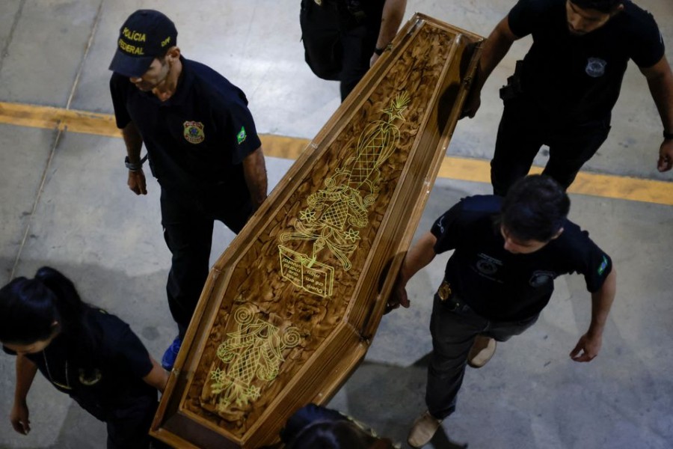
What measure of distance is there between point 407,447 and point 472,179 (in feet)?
5.33

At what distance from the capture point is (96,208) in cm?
400

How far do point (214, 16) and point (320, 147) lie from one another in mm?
2127

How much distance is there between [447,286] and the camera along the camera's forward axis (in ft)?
8.90

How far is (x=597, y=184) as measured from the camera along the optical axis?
4.12m

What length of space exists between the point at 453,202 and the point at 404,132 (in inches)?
39.0

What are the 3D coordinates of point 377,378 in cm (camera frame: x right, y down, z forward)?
(20, 76, 349)

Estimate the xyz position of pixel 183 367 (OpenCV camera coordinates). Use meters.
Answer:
(-0.58, 0.54, 2.65)

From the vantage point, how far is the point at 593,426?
336 centimetres

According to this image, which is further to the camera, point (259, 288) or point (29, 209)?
point (29, 209)

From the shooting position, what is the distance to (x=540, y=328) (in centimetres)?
363

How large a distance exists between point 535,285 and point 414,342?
123 cm

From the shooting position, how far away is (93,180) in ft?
13.4

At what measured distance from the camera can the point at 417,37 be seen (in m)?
3.45

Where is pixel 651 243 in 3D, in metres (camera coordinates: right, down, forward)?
(1.75, 0.11, 3.89)

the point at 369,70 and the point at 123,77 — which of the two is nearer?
the point at 123,77

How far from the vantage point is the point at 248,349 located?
8.81ft

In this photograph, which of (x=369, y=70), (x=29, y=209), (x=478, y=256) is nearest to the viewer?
(x=478, y=256)

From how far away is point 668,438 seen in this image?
10.9ft

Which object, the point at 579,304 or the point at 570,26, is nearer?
the point at 570,26

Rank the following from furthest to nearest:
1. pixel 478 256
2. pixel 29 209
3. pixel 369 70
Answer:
1. pixel 29 209
2. pixel 369 70
3. pixel 478 256

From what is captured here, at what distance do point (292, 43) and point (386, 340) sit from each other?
215 centimetres

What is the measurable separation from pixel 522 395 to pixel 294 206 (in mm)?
1497
